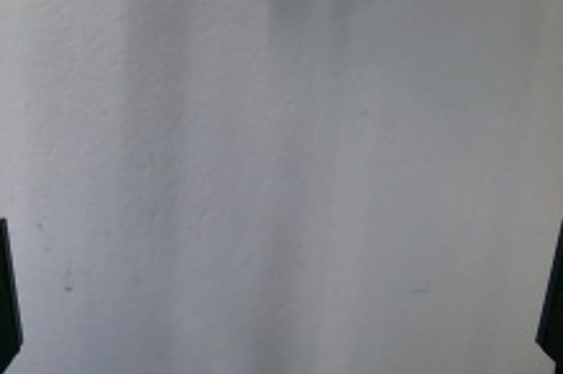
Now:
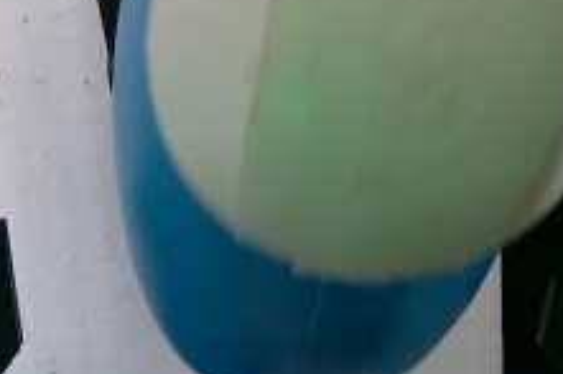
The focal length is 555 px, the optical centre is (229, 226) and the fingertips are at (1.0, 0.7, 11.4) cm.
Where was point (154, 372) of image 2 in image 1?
[179, 296]
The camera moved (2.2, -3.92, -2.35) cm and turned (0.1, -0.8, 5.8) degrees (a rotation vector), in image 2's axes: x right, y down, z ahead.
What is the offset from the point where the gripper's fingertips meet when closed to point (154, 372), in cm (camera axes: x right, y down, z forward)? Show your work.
Match in image 1: (179, 296)
Lens distortion: small
Without the rotation = (179, 296) rotated by (-0.1, 0.8, -5.8) degrees = (194, 301)
Disparity in y = 301 - 372 = -71 px
Pixels from centre = 301 - 226 = 75 px
Depth = (focal length × move down - pixels from centre × move ahead) / disparity = (555 × (-3.92) - 75 × (-2.35)) / (-71) = (-2175.6 - (-176.25)) / (-71) = -1999.35 / (-71) = 28.2 cm
Right of the camera = (x - centre x) × depth / focal length = (154 - 229) × 28.2 / 555 = -3.8 cm
Down from the camera = (y - centre y) × depth / focal length = (372 - 226) × 28.2 / 555 = 7.4 cm
Offset = (right, down, depth) - fingertips = (-3.8, 7.4, 28.2) - (1.0, 0.7, 11.4) = (-4.8, 6.7, 16.8) cm
If I closed now, would that point be between the fingertips? no
